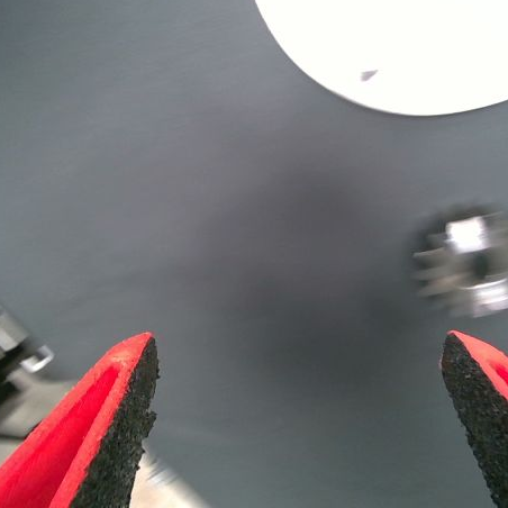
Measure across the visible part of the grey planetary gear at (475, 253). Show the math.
Physical size: about 5.0 cm
Edge pixels: (459, 315), (488, 207)
Size in the image = sqrt((488 - 459)^2 + (315 - 207)^2) = 112 px
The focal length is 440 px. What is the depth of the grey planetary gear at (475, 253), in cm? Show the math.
Distance from the camera = focal length * physical size / size in the image = 440 * 5.0 / 112 = 19.6 cm
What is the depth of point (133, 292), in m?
0.214
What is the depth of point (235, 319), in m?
0.212
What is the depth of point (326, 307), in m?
0.204
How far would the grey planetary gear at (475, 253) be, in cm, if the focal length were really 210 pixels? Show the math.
Distance from the camera = focal length * physical size / size in the image = 210 * 5.0 / 112 = 9.4 cm
